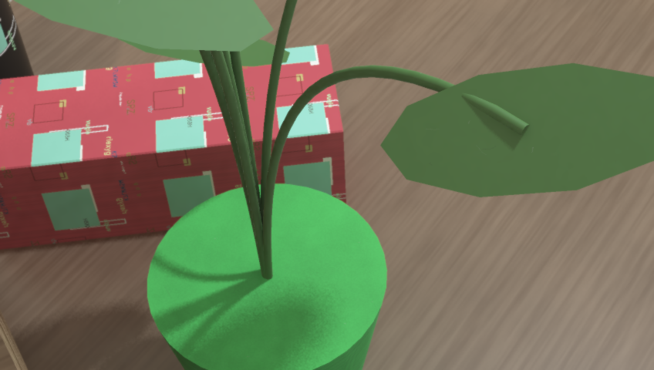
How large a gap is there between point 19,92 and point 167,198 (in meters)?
0.112

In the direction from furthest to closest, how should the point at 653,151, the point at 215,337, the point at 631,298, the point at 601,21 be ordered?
the point at 601,21 → the point at 631,298 → the point at 215,337 → the point at 653,151

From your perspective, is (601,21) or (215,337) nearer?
(215,337)

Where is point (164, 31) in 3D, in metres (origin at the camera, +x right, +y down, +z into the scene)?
(-0.044, -0.042, 0.297)

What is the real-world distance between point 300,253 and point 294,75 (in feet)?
0.533

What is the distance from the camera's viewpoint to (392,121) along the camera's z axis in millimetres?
740

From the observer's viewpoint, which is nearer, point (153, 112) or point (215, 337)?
point (215, 337)

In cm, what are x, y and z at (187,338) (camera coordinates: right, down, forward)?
(-6.5, 7.2, 50.9)

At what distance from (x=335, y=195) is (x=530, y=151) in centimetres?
37.2

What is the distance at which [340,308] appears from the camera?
0.517 meters

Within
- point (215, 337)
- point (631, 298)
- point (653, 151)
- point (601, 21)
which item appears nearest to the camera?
point (653, 151)

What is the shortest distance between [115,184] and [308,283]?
0.572ft

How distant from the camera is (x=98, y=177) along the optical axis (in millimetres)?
641

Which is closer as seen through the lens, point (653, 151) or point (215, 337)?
point (653, 151)

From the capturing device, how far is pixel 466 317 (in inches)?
25.02

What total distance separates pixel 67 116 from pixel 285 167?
0.134 metres

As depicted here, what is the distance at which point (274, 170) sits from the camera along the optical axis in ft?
1.487

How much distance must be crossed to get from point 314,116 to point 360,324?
17.1 cm

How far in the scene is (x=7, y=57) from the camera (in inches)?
27.49

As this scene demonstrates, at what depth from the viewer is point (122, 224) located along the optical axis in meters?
0.676

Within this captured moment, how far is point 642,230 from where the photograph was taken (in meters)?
0.672

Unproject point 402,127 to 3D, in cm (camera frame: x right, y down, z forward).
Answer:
(2.3, -1.7, 33.0)

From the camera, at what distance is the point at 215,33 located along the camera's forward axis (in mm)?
303
